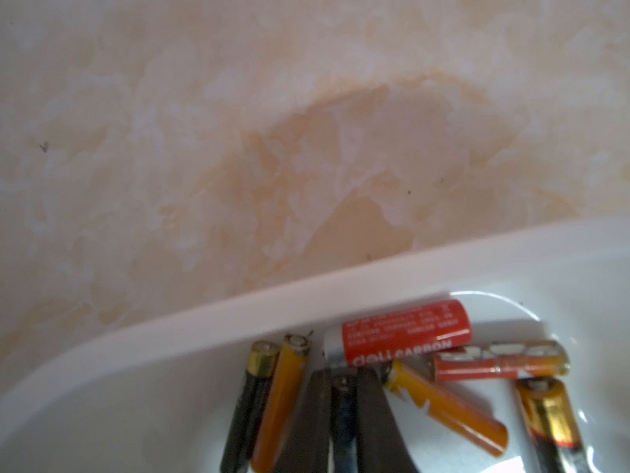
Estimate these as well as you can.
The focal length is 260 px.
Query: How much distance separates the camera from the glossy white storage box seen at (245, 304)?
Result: approx. 10.9 cm
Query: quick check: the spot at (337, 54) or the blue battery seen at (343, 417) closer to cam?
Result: the blue battery seen at (343, 417)
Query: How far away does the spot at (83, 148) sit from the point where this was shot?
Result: approx. 12.6 cm
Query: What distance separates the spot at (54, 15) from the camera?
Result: approx. 13.2 cm
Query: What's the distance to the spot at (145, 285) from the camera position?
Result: approx. 11.8 cm
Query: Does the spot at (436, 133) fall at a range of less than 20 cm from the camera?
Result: yes
